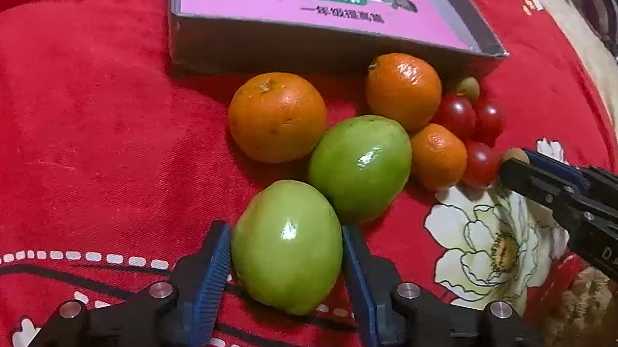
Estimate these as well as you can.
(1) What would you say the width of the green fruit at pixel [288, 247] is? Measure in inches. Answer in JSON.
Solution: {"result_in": 1.6}
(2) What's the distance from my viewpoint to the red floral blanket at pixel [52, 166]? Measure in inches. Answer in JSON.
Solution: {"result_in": 4.1}
